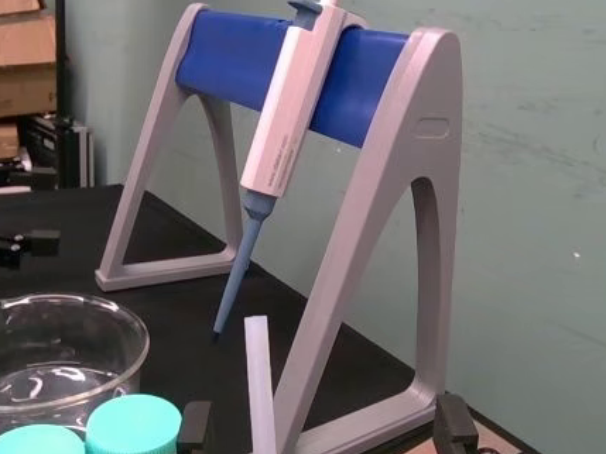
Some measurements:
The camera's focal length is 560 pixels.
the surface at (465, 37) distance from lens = 710 millimetres
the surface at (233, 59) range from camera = 438 millimetres
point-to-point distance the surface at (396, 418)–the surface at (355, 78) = 235 millimetres
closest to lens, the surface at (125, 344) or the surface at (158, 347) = the surface at (125, 344)
